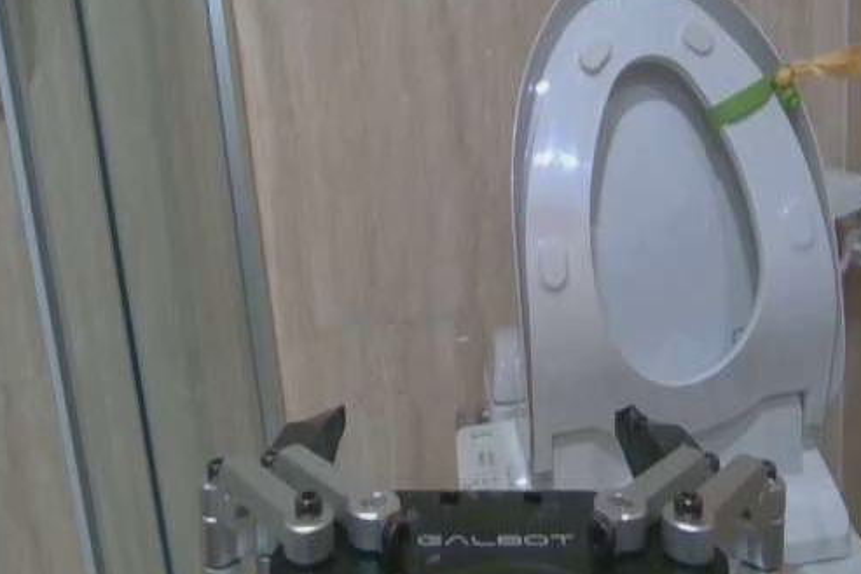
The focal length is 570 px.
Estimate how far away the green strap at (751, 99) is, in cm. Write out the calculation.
Real span ≈ 10.2 cm
Opposite edges: (710, 108), (797, 90)
Span in the image = √((797 - 710)² + (108 - 90)²) = 89 px
Depth = focal length · real span / span in the image = 570 · 10.2 / 89 = 65.3 cm
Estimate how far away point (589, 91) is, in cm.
68.3
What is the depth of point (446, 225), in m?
0.996
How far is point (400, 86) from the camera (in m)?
0.963
